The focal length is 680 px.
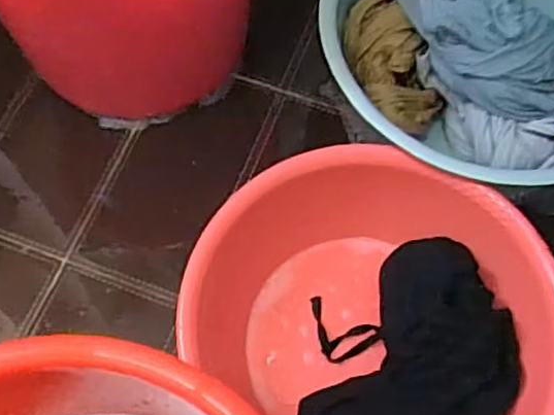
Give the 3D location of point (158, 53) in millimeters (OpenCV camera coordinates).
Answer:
(-133, -174, 765)

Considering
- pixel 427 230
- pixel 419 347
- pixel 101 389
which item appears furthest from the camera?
pixel 427 230

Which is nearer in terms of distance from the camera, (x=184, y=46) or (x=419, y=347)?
(x=419, y=347)

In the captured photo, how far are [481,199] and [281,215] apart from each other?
20.3 centimetres

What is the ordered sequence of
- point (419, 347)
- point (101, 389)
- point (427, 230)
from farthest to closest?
point (427, 230), point (419, 347), point (101, 389)

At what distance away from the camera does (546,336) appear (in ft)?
2.077

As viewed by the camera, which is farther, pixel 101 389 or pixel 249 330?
pixel 249 330

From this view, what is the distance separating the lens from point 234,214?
668mm

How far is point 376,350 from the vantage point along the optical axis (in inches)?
28.62

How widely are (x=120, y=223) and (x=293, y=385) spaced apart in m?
0.405

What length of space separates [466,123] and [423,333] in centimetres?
26.2

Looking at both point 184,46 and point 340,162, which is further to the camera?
point 184,46

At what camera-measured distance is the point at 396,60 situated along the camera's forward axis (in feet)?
2.476

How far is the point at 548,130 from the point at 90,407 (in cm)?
53.7

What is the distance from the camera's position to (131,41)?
728 millimetres

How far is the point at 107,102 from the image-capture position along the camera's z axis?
80.8cm

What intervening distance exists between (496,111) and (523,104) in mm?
29

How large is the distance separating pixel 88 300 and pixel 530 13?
57.8 centimetres

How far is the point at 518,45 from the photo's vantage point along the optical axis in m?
0.707

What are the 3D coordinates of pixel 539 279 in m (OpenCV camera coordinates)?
(0.248, 0.068, 0.642)

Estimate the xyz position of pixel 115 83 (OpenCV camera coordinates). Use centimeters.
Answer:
(-18.7, -14.3, 78.8)

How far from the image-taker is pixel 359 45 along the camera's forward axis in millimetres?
776

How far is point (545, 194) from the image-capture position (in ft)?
2.746
